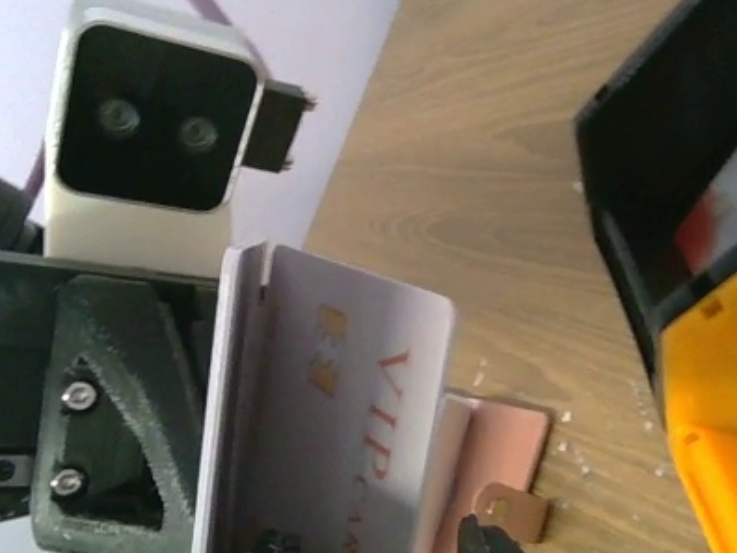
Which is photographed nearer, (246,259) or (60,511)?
(246,259)

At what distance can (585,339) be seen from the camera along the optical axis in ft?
1.187

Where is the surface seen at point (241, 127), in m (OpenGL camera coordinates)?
(-0.030, 0.035, -0.174)

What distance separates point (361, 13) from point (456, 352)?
555 millimetres

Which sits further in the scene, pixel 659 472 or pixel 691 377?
pixel 659 472

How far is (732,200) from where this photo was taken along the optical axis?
289mm

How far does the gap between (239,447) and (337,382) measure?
0.050ft

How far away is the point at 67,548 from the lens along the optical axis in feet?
0.511

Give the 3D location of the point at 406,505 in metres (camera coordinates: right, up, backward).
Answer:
(0.005, -0.028, -0.086)

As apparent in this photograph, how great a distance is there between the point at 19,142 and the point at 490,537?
0.785 meters

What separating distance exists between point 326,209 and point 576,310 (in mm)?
470

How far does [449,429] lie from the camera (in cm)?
40.0

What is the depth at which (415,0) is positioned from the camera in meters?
0.803

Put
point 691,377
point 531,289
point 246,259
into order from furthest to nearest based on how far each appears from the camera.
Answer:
point 531,289 → point 691,377 → point 246,259

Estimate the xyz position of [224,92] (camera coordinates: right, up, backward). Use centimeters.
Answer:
(-3.3, 4.2, -16.9)

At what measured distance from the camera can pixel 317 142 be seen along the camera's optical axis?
86.9 centimetres

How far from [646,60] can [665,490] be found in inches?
6.63

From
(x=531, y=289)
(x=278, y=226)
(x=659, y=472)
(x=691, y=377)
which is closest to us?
(x=691, y=377)

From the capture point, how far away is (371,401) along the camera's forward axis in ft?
0.289

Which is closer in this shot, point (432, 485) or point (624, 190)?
point (624, 190)

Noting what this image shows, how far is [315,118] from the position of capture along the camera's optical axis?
867 millimetres

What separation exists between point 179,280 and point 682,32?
208mm

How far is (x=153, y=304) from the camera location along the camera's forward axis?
160mm
